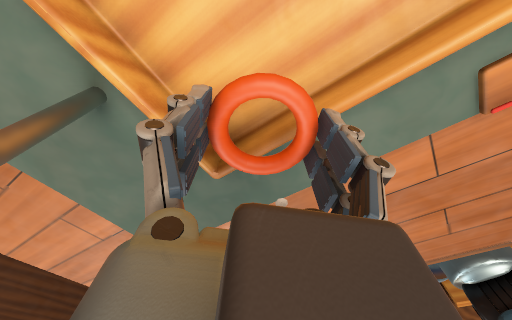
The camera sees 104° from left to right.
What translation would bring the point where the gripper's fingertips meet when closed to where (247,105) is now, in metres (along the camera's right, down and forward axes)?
(-0.015, -0.046, 0.087)

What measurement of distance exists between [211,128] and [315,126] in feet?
0.245

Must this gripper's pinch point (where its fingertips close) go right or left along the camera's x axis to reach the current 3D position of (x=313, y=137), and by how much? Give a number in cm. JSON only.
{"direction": "right", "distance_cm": 3.8}

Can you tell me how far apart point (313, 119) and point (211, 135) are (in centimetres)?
7.4

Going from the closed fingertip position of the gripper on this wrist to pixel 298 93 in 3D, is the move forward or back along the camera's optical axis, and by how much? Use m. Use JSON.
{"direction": "back", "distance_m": 0.018}

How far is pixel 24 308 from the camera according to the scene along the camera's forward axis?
52.94 inches

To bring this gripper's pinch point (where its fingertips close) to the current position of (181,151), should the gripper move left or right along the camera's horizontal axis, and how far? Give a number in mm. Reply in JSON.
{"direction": "left", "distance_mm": 42}

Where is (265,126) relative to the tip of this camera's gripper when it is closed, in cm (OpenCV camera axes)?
(0.7, -2.2, 9.3)

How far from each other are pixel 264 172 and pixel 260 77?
7.5 centimetres

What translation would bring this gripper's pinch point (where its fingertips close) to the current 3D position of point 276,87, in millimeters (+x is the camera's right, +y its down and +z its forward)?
(8, -28, -21)

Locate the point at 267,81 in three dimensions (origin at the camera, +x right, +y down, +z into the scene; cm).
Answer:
(0.7, -4.9, 12.7)

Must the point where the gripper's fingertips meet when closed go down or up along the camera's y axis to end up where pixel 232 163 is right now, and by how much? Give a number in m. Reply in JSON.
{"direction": "down", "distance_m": 0.020}

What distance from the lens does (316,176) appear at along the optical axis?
5.62 inches

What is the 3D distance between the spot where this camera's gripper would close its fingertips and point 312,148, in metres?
0.042

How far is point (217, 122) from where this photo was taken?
14.2 centimetres

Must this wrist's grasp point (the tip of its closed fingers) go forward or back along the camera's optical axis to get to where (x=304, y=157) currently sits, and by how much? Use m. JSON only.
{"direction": "forward", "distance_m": 0.023}

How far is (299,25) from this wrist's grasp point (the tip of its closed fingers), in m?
0.120

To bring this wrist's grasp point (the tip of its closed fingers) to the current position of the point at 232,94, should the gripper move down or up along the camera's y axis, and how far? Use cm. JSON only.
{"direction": "up", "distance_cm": 2.5}

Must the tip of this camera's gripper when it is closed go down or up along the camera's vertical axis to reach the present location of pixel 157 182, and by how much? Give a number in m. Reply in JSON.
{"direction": "down", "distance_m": 0.025}

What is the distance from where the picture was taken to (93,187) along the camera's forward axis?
326 mm
